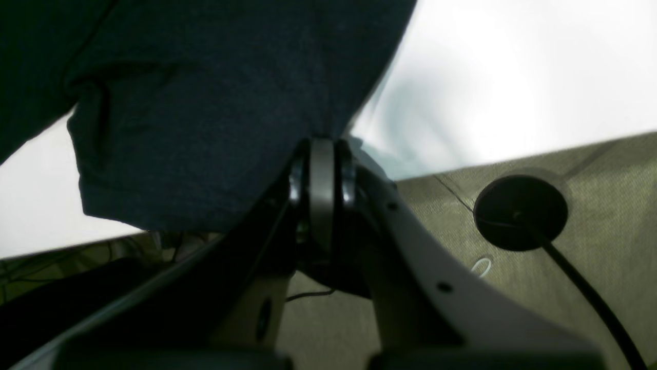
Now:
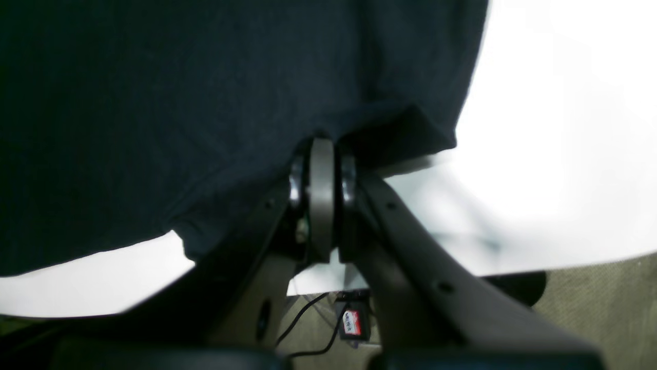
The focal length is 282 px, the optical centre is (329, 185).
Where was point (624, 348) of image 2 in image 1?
[644, 282]
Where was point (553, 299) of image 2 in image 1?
[571, 236]
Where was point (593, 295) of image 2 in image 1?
[615, 230]
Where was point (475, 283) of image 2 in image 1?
on the gripper
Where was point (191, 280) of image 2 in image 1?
on the gripper
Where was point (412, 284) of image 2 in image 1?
on the gripper
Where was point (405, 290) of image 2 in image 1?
on the gripper
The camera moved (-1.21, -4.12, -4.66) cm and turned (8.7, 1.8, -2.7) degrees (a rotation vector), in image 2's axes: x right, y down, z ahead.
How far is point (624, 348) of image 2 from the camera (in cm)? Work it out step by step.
Match in image 1: (644, 282)
Lens distortion: too large to triangulate
Estimated depth ≈ 73.8 cm
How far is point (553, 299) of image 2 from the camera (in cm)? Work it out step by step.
Match in image 1: (571, 236)
Lens distortion: small
Without the rotation = (571, 236) rotated by (-8.7, -1.8, 2.7) degrees = (562, 291)
Shift in x = 562 − 553 = 9 px, too small to triangulate
Estimated depth ≈ 77.0 cm
